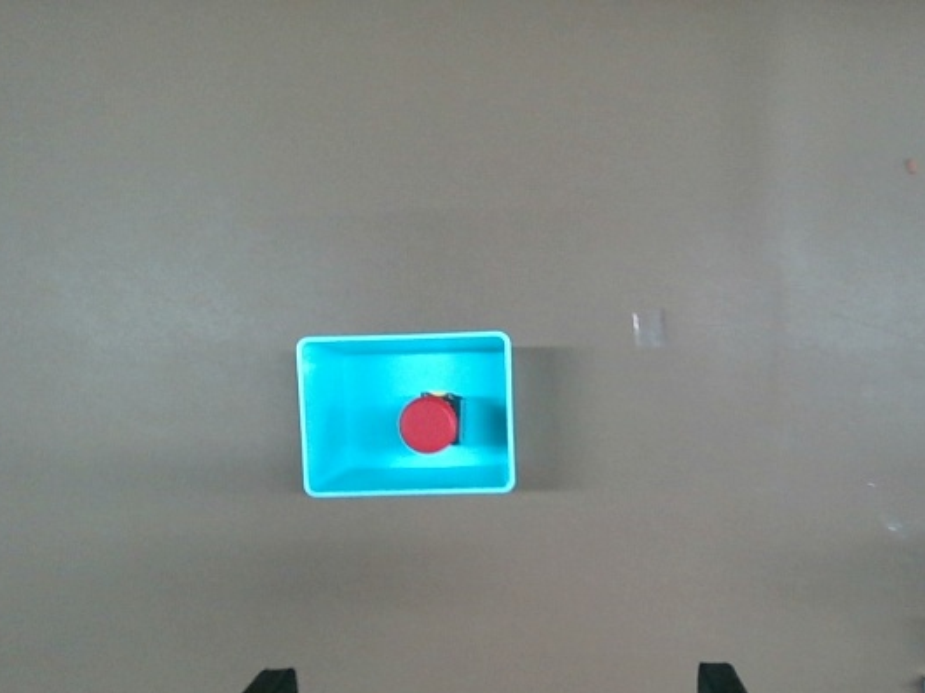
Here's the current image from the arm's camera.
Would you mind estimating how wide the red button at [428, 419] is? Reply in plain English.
The red button at [428, 419] measures 3.8 cm across.
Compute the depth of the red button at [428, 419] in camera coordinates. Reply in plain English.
As far as I can tell, the red button at [428, 419] is 44.7 cm from the camera.
